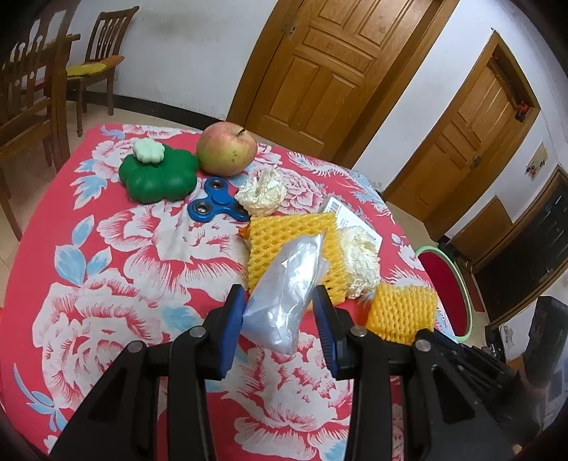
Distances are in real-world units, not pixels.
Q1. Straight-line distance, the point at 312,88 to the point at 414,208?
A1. 152.3 centimeters

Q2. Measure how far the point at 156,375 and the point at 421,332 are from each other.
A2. 21.4 centimeters

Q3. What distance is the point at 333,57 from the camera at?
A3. 113.9 centimeters

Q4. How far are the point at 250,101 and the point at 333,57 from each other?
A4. 72.0 centimeters

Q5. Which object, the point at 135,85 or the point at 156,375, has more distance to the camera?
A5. the point at 135,85

